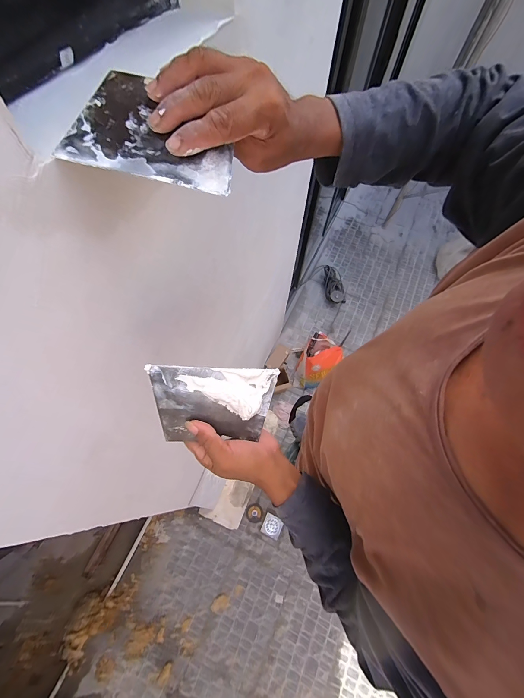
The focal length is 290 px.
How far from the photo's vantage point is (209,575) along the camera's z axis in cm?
163.5

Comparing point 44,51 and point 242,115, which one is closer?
point 242,115

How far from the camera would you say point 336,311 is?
8.165 feet

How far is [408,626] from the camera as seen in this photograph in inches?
7.42

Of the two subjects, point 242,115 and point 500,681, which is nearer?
point 500,681

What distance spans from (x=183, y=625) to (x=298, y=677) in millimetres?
620

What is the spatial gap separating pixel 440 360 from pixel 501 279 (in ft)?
0.268

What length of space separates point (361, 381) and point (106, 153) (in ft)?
1.111

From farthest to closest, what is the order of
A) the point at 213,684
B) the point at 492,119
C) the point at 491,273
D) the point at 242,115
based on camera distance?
the point at 213,684
the point at 492,119
the point at 491,273
the point at 242,115

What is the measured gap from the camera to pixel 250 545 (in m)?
1.681

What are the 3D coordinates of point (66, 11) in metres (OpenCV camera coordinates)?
(-0.184, -0.319, 0.277)

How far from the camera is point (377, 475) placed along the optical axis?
0.787ft

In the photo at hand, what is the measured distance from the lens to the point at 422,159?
1.134 ft

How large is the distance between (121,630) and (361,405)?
2.088m

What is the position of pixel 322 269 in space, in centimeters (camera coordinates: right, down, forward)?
(55.8, -72.9, 270.6)

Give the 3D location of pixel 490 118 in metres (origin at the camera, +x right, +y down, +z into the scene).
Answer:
(0.233, -0.235, 0.299)

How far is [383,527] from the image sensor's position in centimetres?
22.6

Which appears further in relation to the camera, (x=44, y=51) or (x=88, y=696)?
(x=88, y=696)

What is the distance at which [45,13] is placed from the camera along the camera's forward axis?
26.5 cm

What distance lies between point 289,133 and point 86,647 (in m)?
2.371

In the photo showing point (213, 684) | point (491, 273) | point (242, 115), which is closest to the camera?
point (242, 115)

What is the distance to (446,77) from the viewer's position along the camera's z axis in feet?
1.018

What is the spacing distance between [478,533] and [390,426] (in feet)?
0.312
